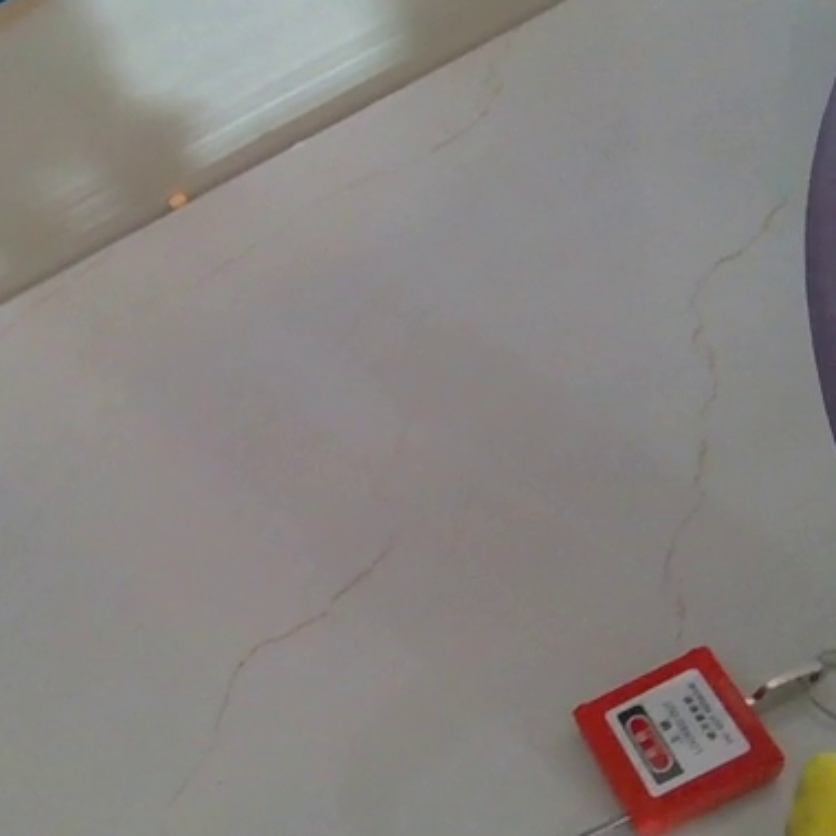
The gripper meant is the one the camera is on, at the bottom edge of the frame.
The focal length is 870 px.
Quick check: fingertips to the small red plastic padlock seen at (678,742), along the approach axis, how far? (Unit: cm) About 11.9 cm along the axis.
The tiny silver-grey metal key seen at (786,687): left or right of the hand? I'm going with right.
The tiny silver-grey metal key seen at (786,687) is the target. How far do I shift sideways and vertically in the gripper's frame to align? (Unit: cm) Move the gripper 13.4 cm right and 9.8 cm down.
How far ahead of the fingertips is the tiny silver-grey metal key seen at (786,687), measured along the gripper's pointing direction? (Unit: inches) Around 5.5 in to go.
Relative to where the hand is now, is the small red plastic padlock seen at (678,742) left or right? The small red plastic padlock seen at (678,742)? right.
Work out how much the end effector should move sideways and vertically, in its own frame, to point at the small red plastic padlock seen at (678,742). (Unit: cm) The in-plane displacement from the gripper axis to the small red plastic padlock seen at (678,742) amounts to 9.4 cm right and 10.0 cm down.
